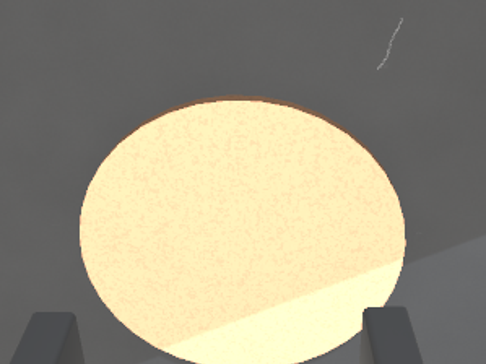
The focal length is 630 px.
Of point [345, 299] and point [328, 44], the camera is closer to point [328, 44].
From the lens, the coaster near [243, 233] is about 196 mm away.
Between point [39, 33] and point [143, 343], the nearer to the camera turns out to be point [39, 33].
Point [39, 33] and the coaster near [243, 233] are 82 mm apart.
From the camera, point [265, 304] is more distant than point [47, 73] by 32 mm.
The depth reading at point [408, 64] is 171 mm.
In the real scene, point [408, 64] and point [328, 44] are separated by 23 mm, point to point.
